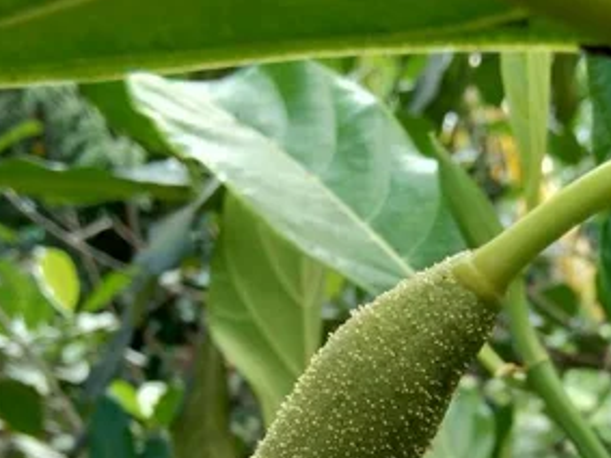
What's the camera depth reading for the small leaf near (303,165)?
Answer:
15.4 inches
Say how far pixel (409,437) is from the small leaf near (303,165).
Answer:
6.1 inches
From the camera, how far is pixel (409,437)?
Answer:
9.9 inches
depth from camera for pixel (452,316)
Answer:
9.8 inches
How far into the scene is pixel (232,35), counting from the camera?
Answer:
9.5 inches
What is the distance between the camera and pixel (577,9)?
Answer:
8.8 inches
